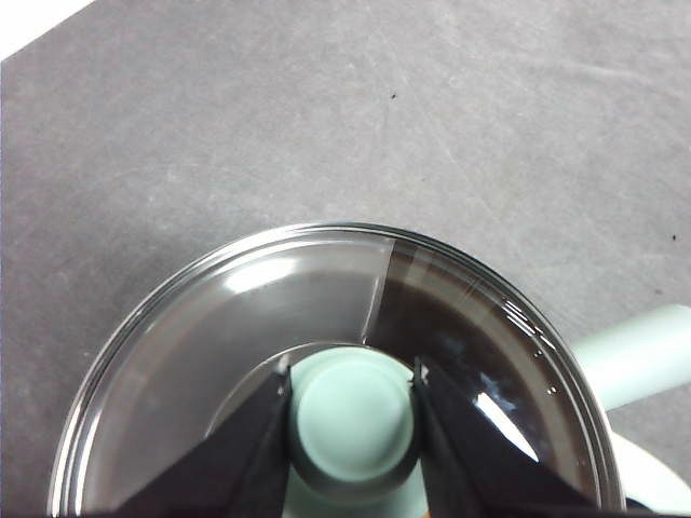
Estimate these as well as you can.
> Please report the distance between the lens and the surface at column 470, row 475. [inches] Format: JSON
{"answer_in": 3.0}
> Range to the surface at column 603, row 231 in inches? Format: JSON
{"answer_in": 14.4}
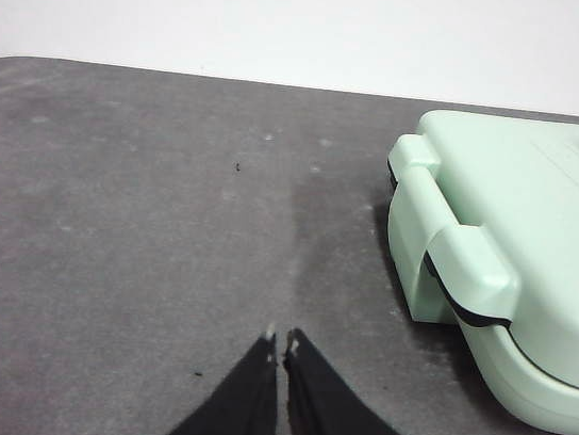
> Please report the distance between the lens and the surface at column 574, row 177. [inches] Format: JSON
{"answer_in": 11.9}
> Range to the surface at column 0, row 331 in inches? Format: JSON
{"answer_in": 10.2}
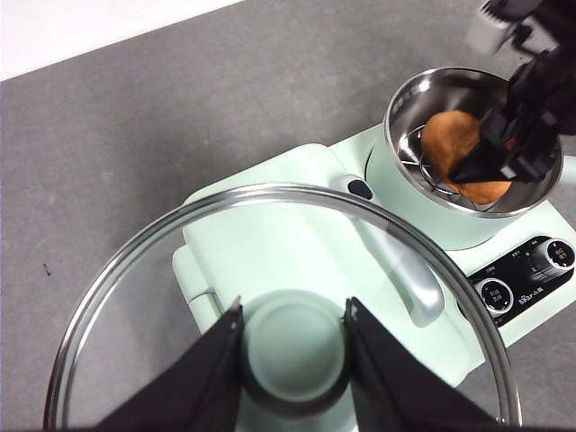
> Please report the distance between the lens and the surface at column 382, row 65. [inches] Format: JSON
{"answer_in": 22.9}
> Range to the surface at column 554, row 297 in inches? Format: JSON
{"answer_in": 15.4}
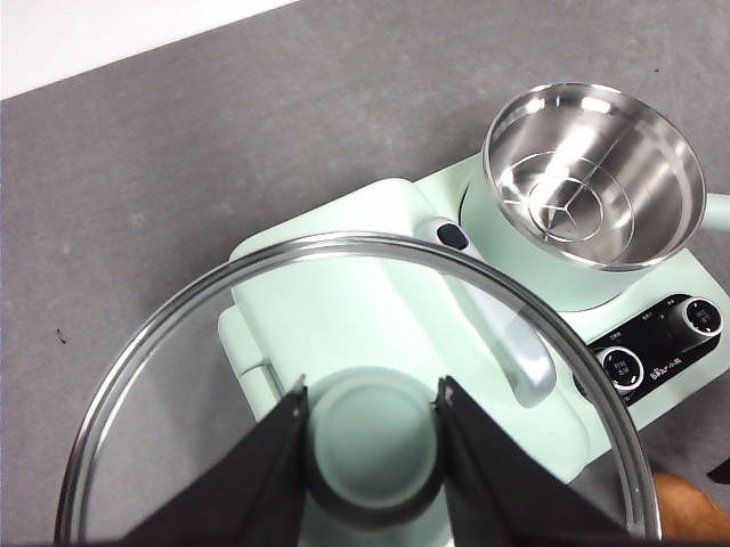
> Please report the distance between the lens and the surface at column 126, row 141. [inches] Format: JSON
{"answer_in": 20.5}
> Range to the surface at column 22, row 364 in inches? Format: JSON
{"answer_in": 16.6}
